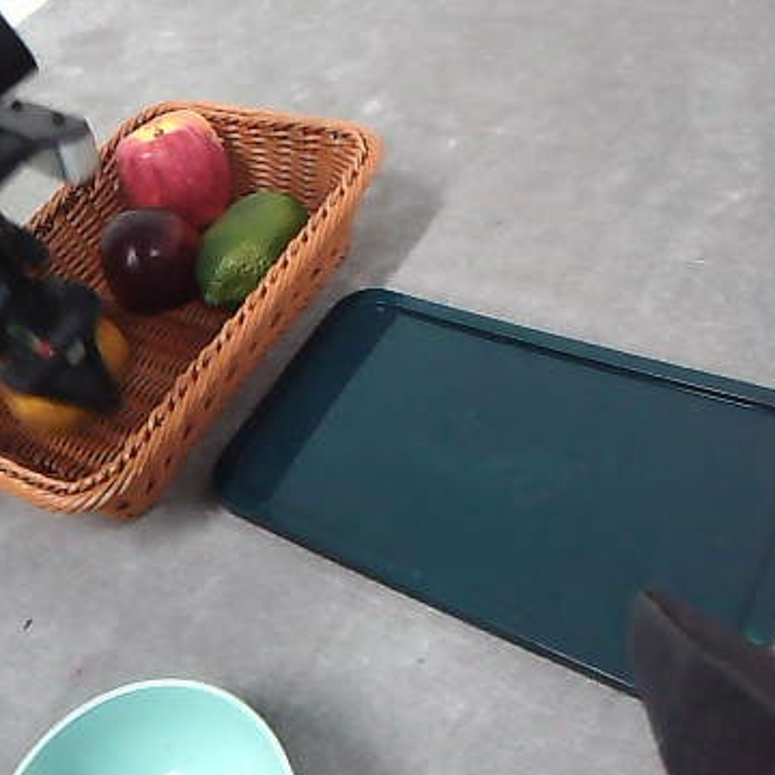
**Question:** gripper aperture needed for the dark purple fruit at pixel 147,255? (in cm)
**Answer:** roughly 5.2 centimetres

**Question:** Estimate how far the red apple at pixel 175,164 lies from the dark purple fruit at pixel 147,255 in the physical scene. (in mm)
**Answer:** The distance is about 70 millimetres.

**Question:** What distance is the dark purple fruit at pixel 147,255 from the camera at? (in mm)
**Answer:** I'd estimate 546 millimetres.

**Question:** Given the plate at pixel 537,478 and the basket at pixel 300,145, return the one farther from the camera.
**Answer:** My answer is the basket.

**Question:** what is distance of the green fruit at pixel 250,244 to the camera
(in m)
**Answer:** The camera is 0.534 metres from the green fruit at pixel 250,244.

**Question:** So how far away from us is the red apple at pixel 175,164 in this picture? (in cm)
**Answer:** 58.1 centimetres, roughly.

